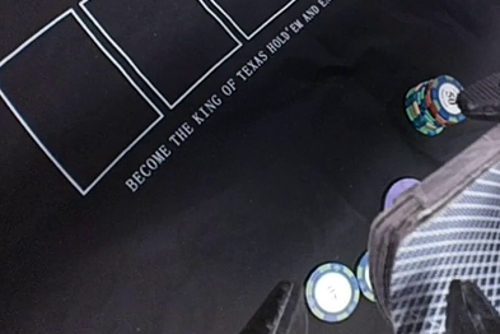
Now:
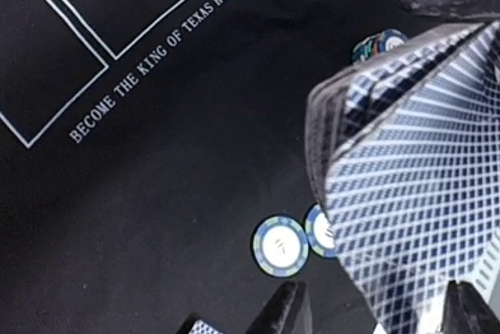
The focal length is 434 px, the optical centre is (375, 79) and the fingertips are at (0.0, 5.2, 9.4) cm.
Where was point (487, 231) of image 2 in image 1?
out of view
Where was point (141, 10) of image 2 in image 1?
[196, 59]
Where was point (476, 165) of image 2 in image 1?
out of view
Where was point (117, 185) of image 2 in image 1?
[172, 233]
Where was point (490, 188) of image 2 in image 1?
out of view
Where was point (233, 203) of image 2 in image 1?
[287, 251]
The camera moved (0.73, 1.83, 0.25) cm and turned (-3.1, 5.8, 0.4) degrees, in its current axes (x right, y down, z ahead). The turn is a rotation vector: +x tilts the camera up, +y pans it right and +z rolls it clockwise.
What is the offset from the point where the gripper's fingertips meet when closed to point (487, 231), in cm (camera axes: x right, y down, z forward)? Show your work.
Same point in image 1: out of view, so can't triangulate
Depth by eye ≈ 11.6 cm
Right of the camera ≈ 3.2 cm
Down from the camera ≈ 4.3 cm
From the fingertips = (right, down, depth) − fingertips = (3.2, 4.3, 11.6) − (0.0, 5.2, 9.4) = (3.2, -0.9, 2.2) cm
Between the fingers? no
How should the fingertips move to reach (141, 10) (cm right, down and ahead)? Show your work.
Same point in image 1: (196, 59)
Lens distortion: too large to triangulate
Depth by eye ≈ 25.3 cm
Right of the camera ≈ -15.3 cm
Down from the camera ≈ -4.5 cm
From the fingertips = (right, down, depth) − fingertips = (-15.3, -4.5, 25.3) − (0.0, 5.2, 9.4) = (-15.3, -9.7, 15.9) cm
Between the fingers? no
